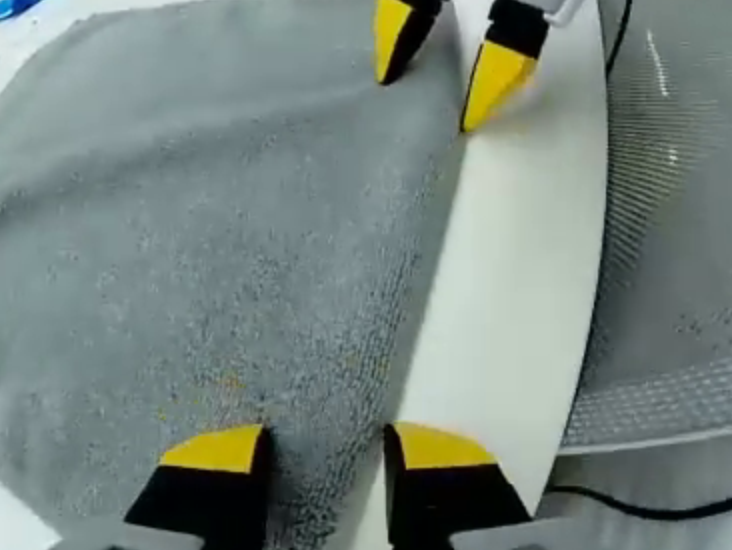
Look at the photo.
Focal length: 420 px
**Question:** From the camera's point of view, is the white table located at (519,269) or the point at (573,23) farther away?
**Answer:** point at (573,23)

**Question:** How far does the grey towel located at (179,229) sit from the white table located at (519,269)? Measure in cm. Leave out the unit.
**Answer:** 13.8

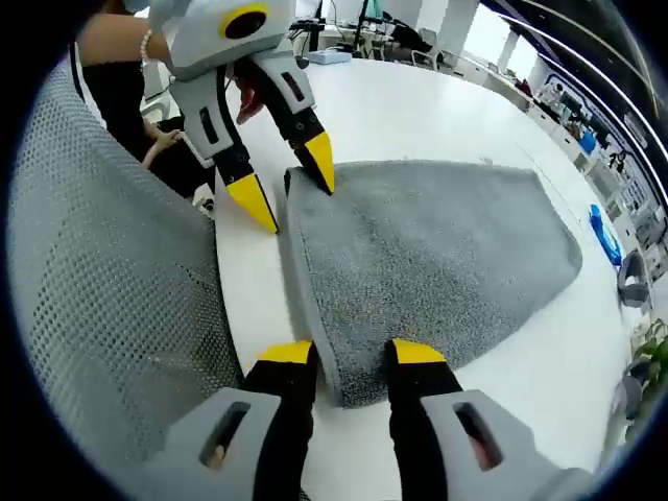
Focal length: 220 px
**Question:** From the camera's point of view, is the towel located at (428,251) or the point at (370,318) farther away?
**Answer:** towel located at (428,251)

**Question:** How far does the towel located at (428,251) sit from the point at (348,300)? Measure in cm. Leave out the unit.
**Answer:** 6.8

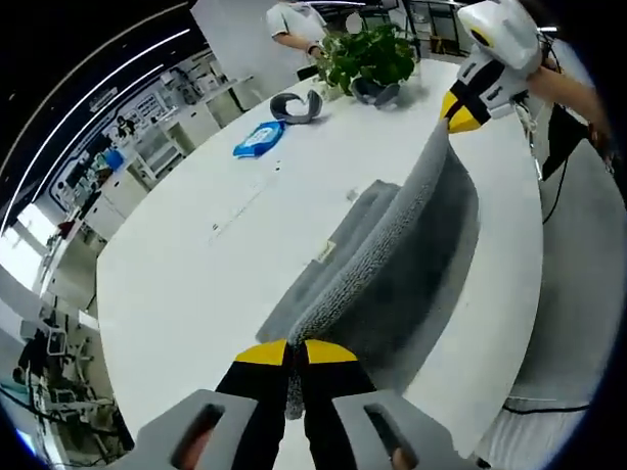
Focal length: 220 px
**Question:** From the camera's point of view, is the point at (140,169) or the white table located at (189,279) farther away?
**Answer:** point at (140,169)

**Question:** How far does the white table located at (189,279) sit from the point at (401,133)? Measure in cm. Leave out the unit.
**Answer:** 58.7

